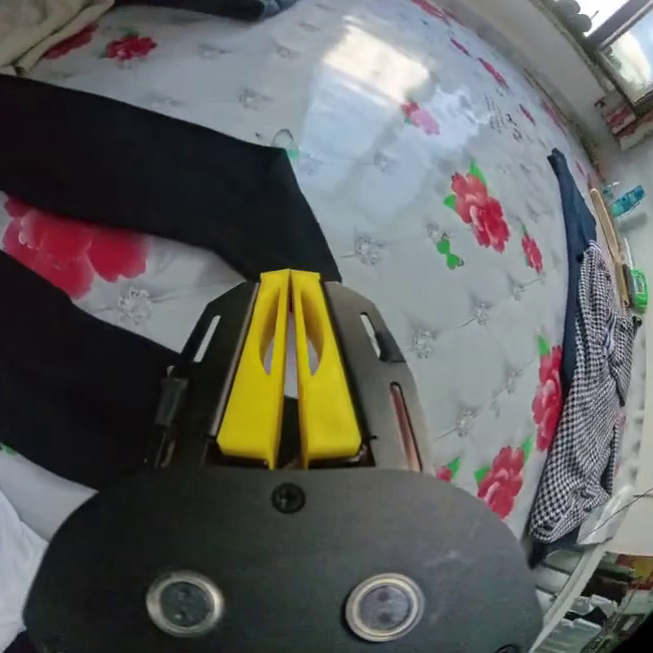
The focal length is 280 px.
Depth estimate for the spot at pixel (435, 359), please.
309mm
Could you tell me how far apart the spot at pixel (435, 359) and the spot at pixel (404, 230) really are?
151mm
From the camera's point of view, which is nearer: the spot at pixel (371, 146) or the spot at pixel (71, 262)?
The spot at pixel (71, 262)
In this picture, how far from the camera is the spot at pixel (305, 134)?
278mm
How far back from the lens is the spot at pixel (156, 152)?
207mm
